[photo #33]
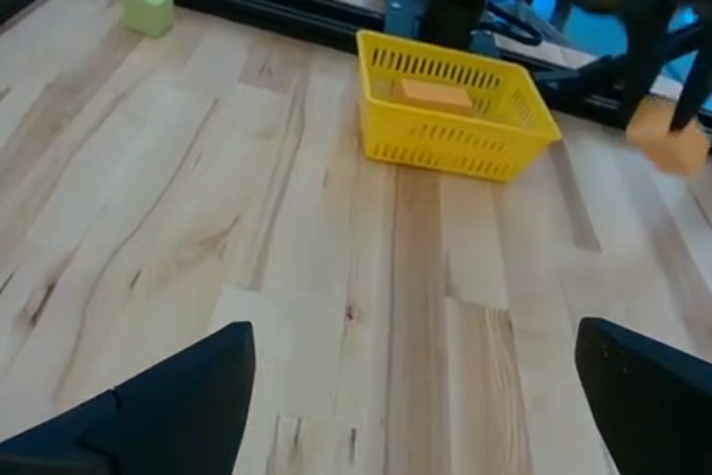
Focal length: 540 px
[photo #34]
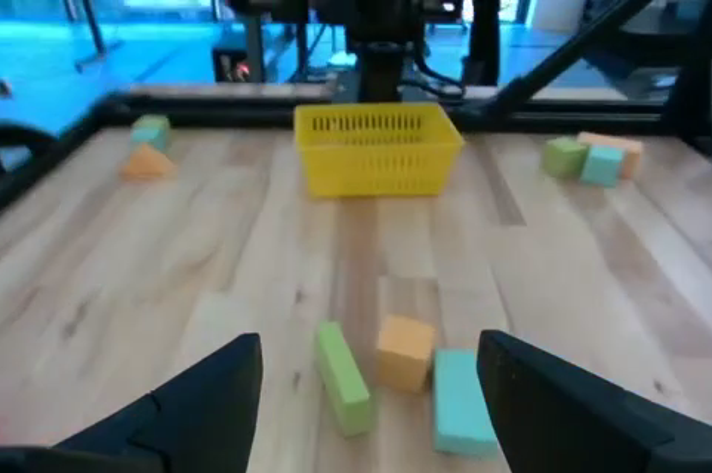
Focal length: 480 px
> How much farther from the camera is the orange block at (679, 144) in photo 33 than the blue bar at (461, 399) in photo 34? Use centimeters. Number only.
11.9
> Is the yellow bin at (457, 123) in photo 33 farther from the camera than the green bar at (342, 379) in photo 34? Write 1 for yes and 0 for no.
1
